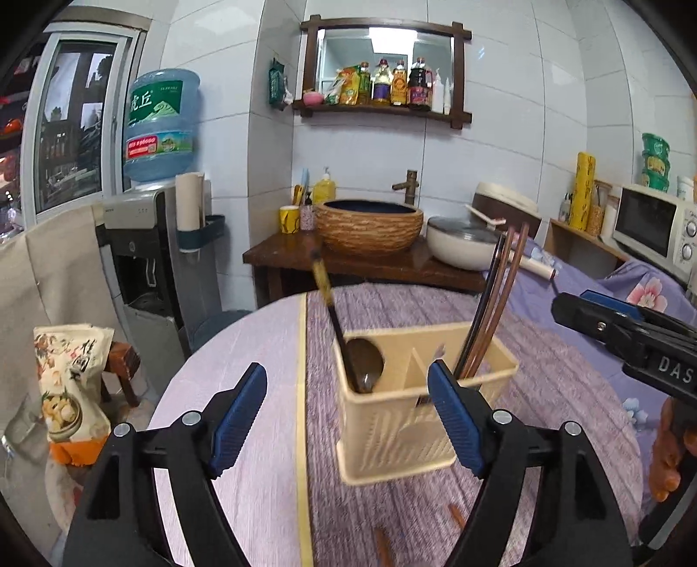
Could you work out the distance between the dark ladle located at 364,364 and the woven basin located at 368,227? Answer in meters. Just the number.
0.612
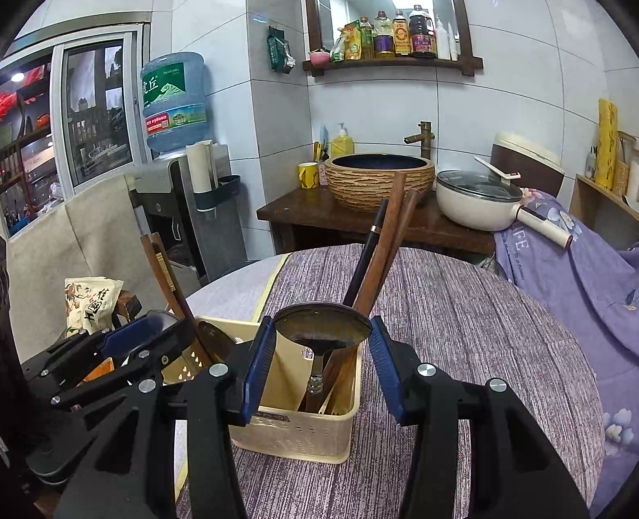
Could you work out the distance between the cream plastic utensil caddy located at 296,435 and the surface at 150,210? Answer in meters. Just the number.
1.028
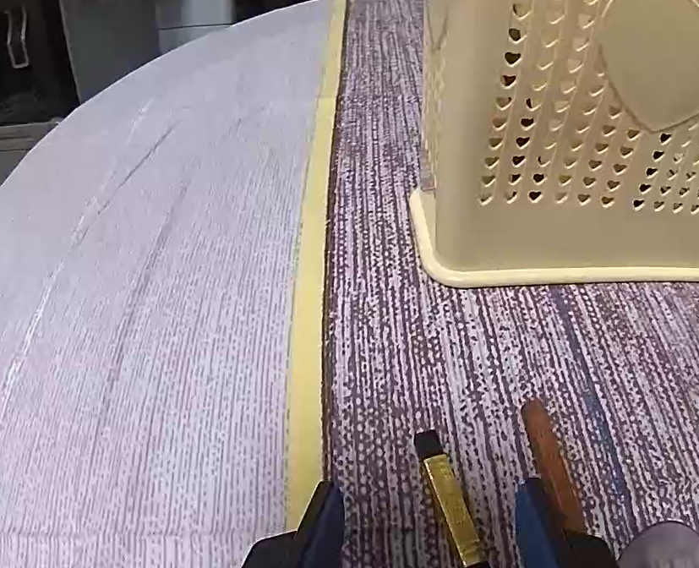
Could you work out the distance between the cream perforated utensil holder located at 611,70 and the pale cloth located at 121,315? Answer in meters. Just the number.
0.184
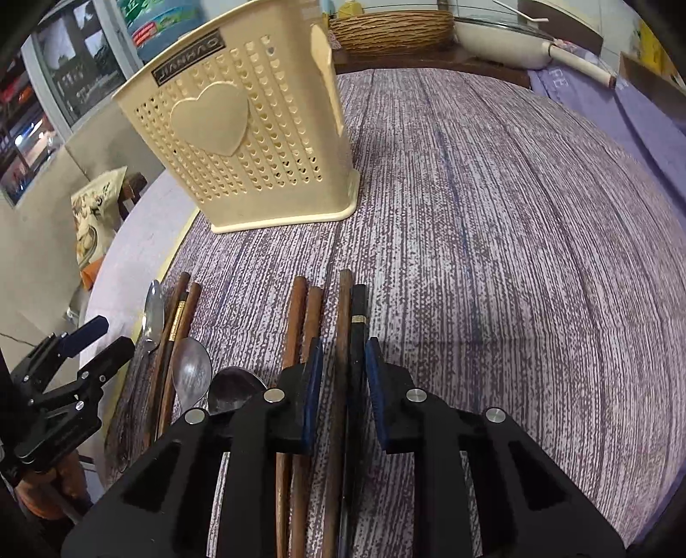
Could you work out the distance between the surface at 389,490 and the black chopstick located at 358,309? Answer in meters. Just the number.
0.095
